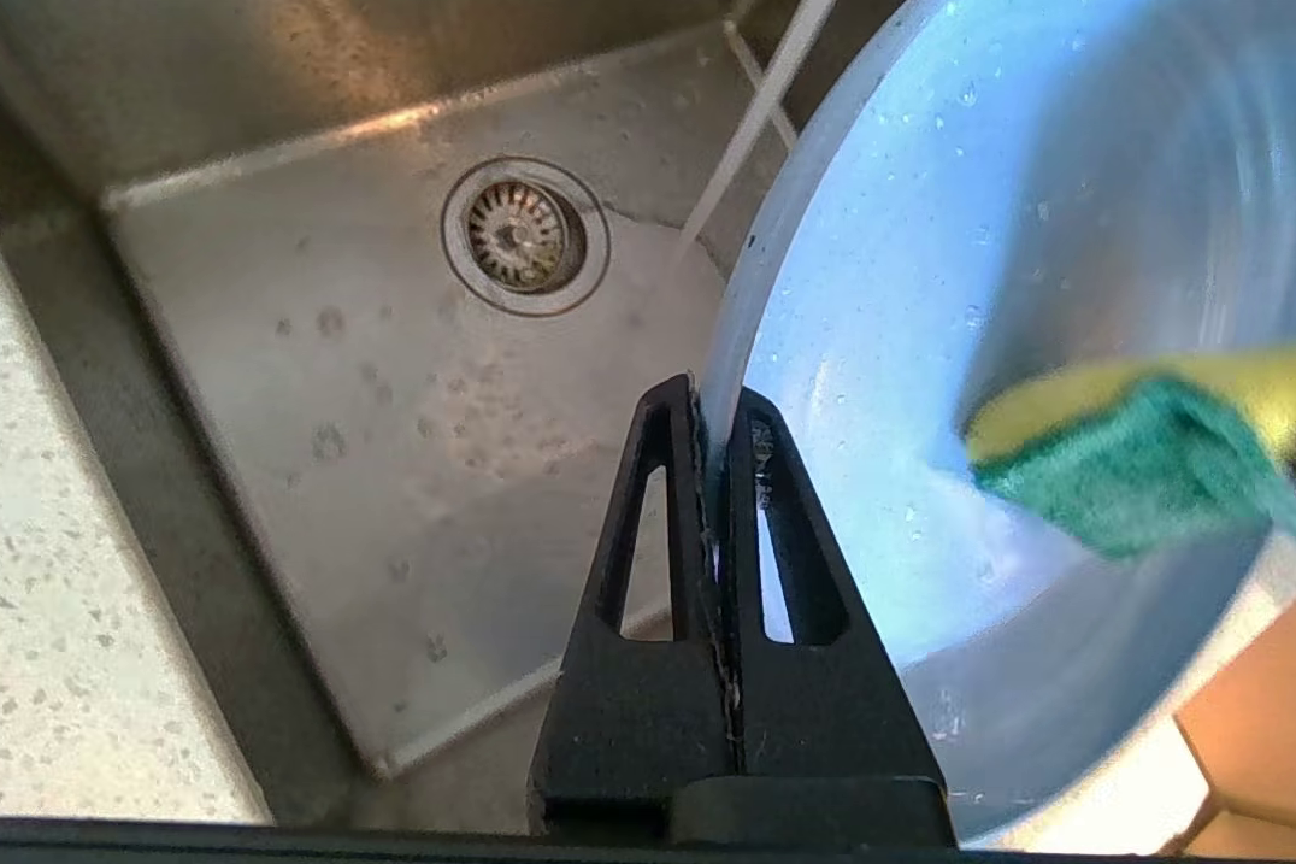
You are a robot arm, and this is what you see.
6 centimetres of clearance, enough for the drain at x=525, y=229? No.
Quick one: depth of the drain at x=525, y=229? A rough figure will do. Spell it out. Fifty-two centimetres.
